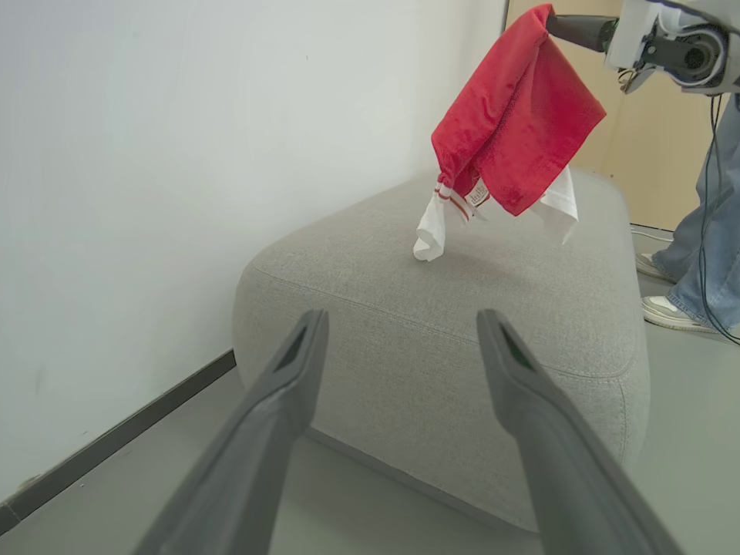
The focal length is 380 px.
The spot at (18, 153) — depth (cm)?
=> 49.0 centimetres
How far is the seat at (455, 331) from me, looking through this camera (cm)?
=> 42.2 centimetres
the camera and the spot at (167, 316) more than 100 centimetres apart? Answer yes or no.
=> no
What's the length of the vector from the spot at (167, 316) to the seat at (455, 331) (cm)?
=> 55.3 centimetres
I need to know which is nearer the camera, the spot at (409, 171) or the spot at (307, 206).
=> the spot at (307, 206)
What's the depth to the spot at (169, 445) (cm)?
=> 69.8 centimetres
